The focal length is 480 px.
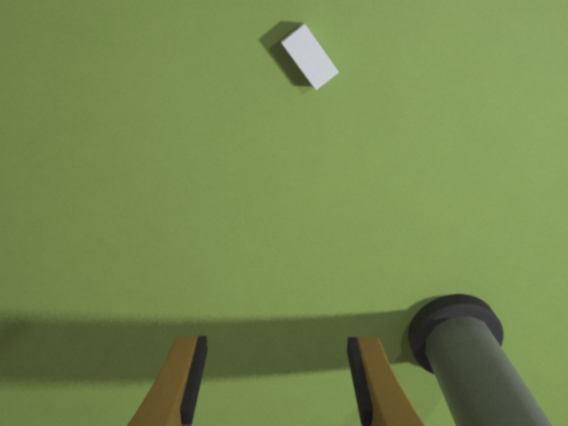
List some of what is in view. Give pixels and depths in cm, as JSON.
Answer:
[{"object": "block", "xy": [309, 56], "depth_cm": 35.9}]

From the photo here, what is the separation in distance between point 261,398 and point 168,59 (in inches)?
14.11

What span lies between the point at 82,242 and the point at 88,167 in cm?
7.5

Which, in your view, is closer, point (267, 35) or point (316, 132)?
point (267, 35)

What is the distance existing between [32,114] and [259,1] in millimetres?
206

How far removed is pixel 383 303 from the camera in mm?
471

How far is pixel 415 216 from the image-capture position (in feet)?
1.42

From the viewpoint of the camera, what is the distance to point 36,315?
1.541 ft

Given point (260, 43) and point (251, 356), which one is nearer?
point (260, 43)

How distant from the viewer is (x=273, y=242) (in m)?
0.44

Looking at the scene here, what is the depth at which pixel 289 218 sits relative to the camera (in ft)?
1.42

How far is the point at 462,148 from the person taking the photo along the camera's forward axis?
1.341 feet

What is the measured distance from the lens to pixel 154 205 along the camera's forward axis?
425 mm

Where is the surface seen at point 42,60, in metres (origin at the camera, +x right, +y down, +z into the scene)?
(-0.190, -0.119, 0.374)

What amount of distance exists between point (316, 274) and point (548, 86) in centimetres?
25.5

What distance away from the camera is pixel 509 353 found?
499mm

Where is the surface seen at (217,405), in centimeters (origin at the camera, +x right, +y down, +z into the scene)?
(-7.2, 21.0, 52.1)

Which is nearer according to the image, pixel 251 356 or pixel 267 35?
pixel 267 35
